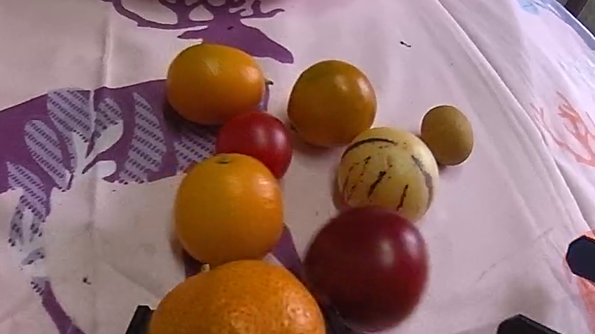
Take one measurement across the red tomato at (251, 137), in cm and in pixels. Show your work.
Actual span ~ 2.8 cm
Opposite edges: (223, 125), (292, 154)
Apparent span = sqrt((292 - 223)**2 + (154 - 125)**2) = 75 px
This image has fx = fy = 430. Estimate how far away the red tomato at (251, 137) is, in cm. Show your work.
Depth = focal length * actual span / apparent span = 430 * 2.8 / 75 = 16.1 cm
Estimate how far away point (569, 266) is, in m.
0.151
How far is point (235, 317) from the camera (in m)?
0.090
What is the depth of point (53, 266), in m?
0.143
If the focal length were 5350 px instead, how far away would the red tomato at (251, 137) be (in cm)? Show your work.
Depth = focal length * actual span / apparent span = 5350 * 2.8 / 75 = 199.7 cm
